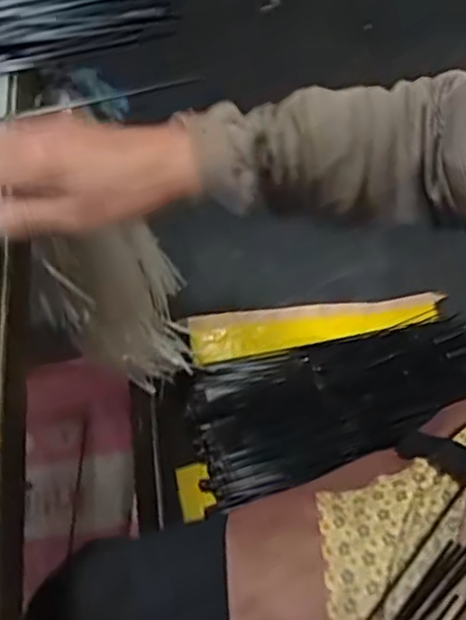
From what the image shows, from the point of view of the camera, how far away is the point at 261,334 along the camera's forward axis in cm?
134.6

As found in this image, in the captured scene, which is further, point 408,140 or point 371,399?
point 371,399

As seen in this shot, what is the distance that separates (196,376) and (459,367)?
475 mm

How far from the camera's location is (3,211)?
1.344 feet

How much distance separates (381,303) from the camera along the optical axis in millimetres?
1363

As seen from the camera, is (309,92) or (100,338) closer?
(309,92)

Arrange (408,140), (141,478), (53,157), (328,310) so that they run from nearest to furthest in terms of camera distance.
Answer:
(53,157), (408,140), (141,478), (328,310)

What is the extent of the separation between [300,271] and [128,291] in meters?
0.499

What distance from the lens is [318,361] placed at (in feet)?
4.197

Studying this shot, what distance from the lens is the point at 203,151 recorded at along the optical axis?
0.413 metres

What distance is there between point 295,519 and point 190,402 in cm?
74.3

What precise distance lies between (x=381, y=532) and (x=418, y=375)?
0.737 meters

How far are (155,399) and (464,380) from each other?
532mm

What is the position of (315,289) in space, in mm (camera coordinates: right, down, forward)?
(187, -47, 1513)

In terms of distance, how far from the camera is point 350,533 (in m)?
0.489

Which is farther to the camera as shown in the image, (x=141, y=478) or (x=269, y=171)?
(x=141, y=478)

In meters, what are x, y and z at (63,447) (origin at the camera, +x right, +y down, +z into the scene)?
(-0.336, 0.274, 1.348)

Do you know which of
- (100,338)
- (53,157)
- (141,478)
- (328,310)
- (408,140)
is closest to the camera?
(53,157)

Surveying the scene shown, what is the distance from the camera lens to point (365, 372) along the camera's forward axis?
1217 mm

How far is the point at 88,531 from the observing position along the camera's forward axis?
1206mm

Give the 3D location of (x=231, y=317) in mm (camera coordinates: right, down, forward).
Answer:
(-3, 15, 1355)

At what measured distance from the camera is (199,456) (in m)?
1.238

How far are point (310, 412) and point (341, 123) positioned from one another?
796mm
